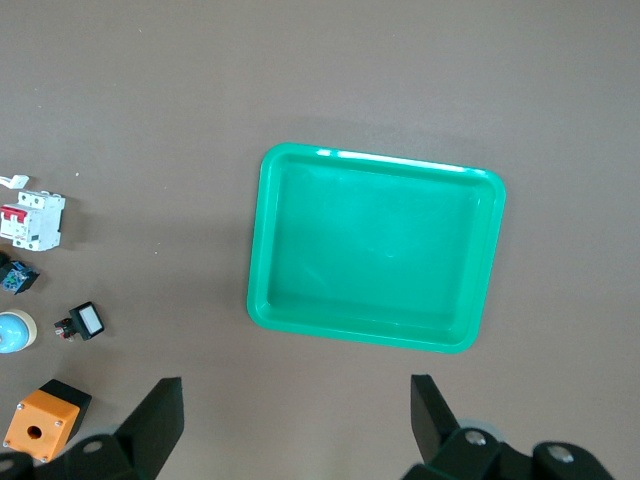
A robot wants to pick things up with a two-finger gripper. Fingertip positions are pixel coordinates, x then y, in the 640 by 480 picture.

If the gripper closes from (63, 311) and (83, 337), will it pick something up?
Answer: Yes

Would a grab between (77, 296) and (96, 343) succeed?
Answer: Yes

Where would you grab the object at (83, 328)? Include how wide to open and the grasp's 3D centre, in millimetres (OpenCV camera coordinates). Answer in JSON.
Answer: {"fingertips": [[63, 310], [103, 338]], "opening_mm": 73, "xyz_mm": [-362, 125, 582]}

